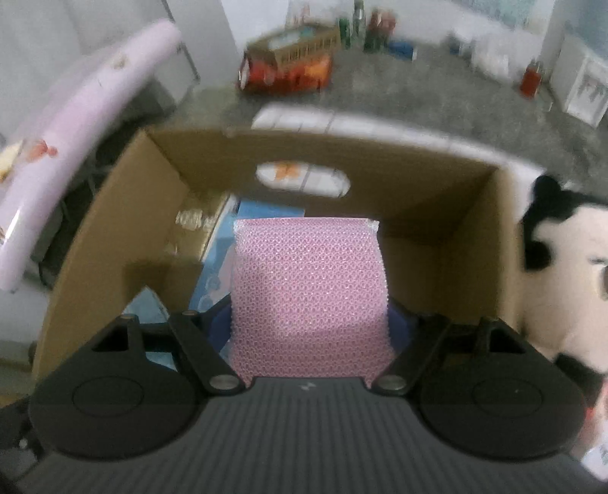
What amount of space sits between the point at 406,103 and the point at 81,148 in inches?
39.01

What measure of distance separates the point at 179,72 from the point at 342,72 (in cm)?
72.3

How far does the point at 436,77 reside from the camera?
933mm

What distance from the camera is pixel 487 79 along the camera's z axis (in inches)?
35.45

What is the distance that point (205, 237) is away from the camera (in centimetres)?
23.0

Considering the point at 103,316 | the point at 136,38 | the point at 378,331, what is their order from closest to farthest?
the point at 378,331 → the point at 103,316 → the point at 136,38

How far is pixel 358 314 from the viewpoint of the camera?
0.342ft

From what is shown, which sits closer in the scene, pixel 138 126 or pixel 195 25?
pixel 195 25

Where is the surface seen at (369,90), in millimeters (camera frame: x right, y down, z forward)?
(224, -530, 938)

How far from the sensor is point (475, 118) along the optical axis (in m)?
0.818

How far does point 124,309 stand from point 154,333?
18.1 cm

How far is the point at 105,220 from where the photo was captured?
0.185 meters

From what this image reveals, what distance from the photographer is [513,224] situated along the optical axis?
11.2 cm

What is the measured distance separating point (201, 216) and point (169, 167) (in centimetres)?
5.6

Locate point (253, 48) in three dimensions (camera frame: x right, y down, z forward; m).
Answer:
(-0.213, -0.705, 0.892)

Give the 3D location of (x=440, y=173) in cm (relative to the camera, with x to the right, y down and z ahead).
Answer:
(7.3, -3.3, 14.2)

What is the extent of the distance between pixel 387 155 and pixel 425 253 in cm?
10.0

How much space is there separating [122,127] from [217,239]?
138.8 centimetres

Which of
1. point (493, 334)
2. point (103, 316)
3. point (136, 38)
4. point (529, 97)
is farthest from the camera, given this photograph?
point (529, 97)

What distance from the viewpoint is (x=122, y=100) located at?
20.17 inches

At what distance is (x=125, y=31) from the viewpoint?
69.7 cm

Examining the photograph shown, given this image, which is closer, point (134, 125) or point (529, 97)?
point (529, 97)
